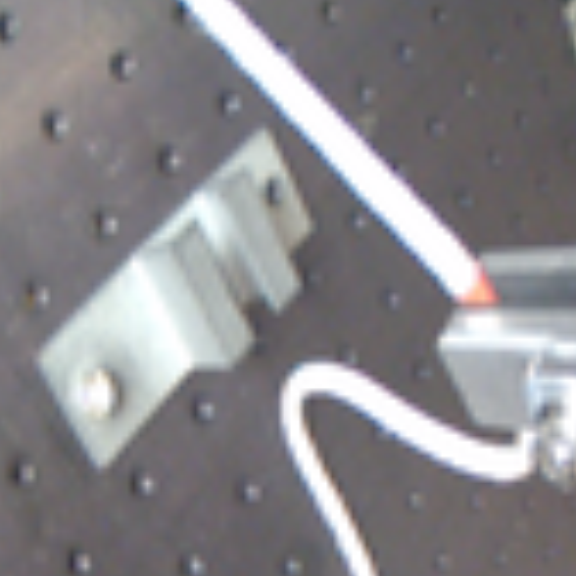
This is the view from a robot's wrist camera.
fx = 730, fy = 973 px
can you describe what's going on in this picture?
a bent metal bracket sits at an angle on a dark surface dotted with rows of small holes. a straight white rod or tube with a reddish tip comes down from the top, and a curvy white cord runs along the bottom. at the right edge there's a shiny silvery metal part, only partly in view.

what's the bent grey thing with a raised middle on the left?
it looks like a metal bracket.

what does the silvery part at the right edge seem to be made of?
shiny metal

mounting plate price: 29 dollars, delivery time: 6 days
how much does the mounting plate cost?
the mounting plate costs 29 dollars.

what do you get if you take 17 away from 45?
28

If I'm looking through this camera, how far away is the spot at (270, 229), in cm?
That's 19.8 centimetres.

